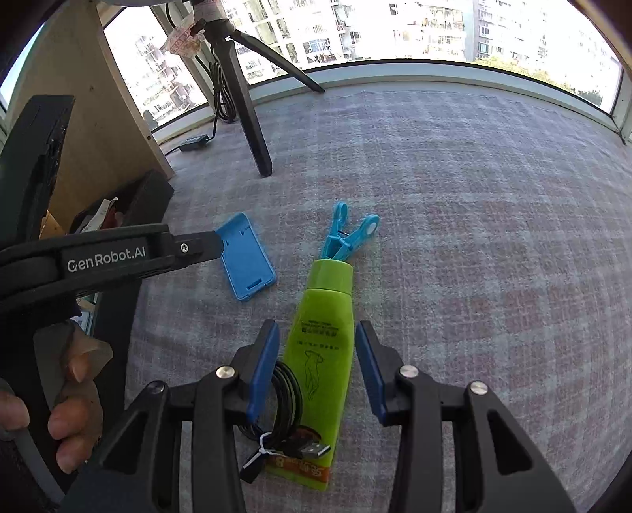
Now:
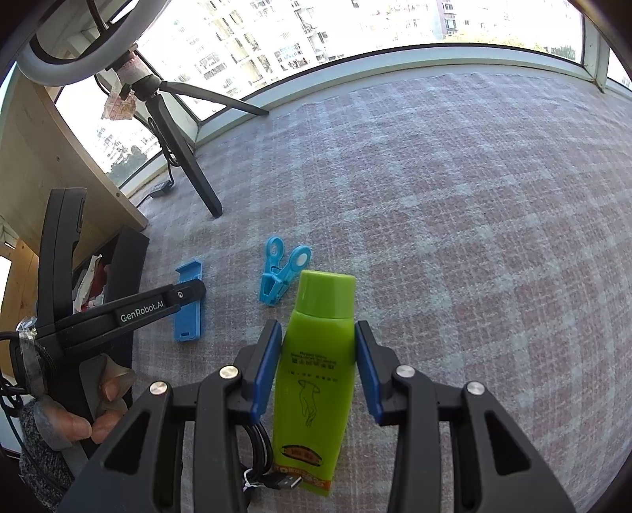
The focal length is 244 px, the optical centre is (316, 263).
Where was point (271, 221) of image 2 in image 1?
[331, 188]
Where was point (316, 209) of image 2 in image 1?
[381, 186]
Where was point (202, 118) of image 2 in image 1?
[250, 82]
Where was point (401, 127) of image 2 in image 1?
[457, 132]
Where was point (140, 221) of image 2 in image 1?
[166, 170]
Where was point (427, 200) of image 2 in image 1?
[482, 199]
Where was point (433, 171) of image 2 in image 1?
[486, 177]
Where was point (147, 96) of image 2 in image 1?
[218, 39]
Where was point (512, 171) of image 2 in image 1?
[547, 192]
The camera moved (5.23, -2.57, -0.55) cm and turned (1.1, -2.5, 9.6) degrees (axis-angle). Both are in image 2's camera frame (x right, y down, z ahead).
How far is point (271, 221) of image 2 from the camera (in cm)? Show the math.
In image 1: (331, 188)
Lens distortion: small
Corrected for the turn = (331, 188) rotated by (-1.1, 2.5, -9.6) degrees = (329, 191)
Disparity in x = 329 - 271 = 58 px
Pixels from centre = 329 - 316 = 13 px
Depth = (focal length * move right - pixels from centre * move ahead) / disparity = (244 * 5.23 - 13 * (-0.55)) / 58 = (1276.12 - (-7.15)) / 58 = 1283.27 / 58 = 22.1 cm
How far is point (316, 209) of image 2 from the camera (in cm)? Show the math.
In image 1: (381, 186)
Lens distortion: small
Corrected for the turn = (381, 186) rotated by (-1.1, 2.5, -9.6) degrees = (379, 180)
Disparity in x = 379 - 316 = 63 px
Pixels from centre = 379 - 316 = 63 px
Depth = (focal length * move right - pixels from centre * move ahead) / disparity = (244 * 5.23 - 63 * (-0.55)) / 63 = (1276.12 - (-34.65)) / 63 = 1310.77 / 63 = 20.8 cm
